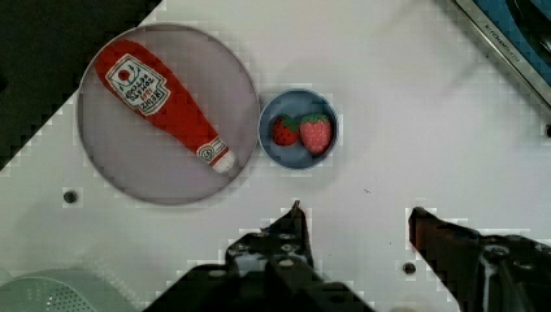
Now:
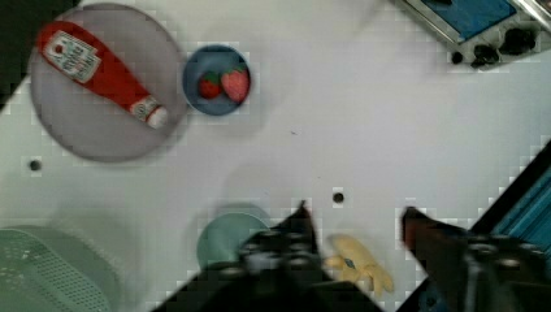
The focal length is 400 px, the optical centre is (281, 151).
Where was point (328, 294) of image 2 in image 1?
on the gripper
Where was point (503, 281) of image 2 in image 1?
on the gripper
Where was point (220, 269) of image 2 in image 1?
on the gripper
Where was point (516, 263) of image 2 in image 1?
on the gripper
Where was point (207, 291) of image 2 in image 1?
on the gripper
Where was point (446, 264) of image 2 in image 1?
on the gripper
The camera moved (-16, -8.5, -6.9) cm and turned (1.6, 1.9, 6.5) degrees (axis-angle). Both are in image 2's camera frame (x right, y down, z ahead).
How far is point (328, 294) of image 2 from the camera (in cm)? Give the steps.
Match in image 1: it moves with the camera, so can't triangulate
Depth by eye ≈ 8.3 cm
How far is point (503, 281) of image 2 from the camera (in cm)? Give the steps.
Match in image 1: it moves with the camera, so can't triangulate
Depth by eye ≈ 10.6 cm
